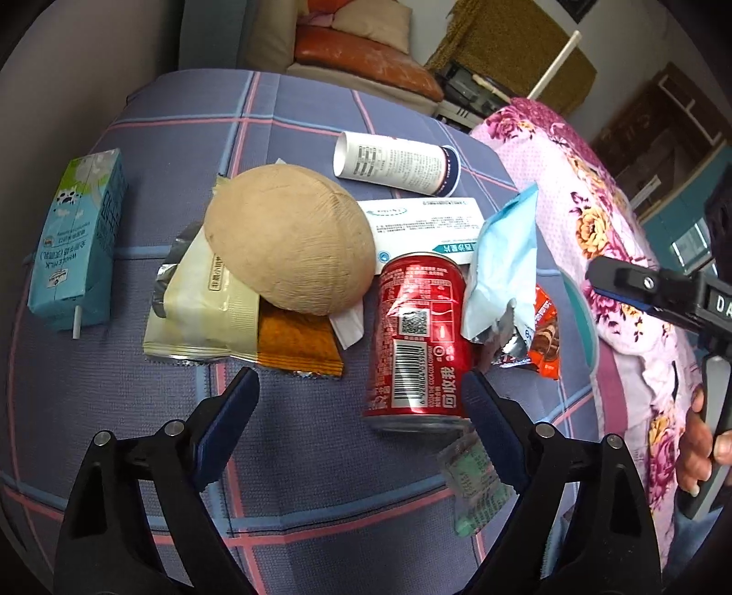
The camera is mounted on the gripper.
How much distance separates the camera from point (x=228, y=119)? In millimetres, please. 220 mm.
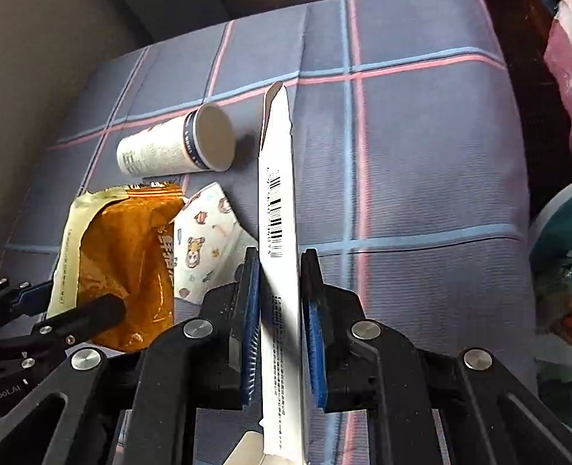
How much distance separates the camera from point (x=296, y=94)? In millimetres, please. 315 mm.
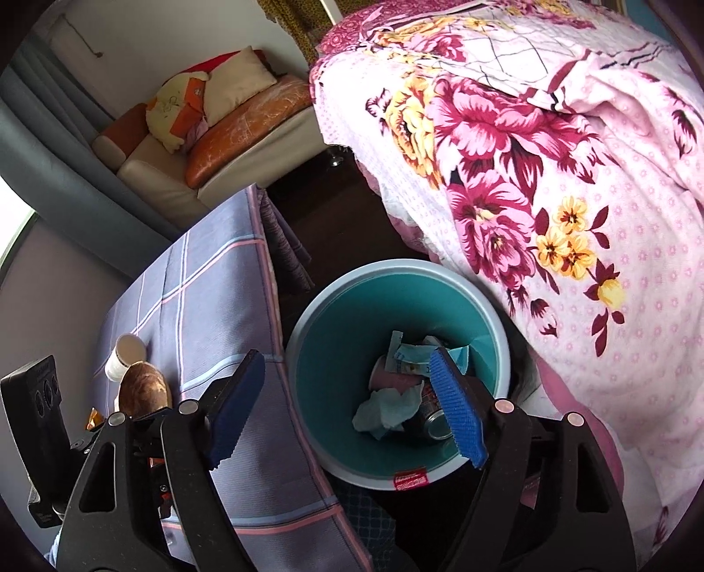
How much distance separates the camera from point (x=344, y=489)? In millimetres, please. 216 mm.
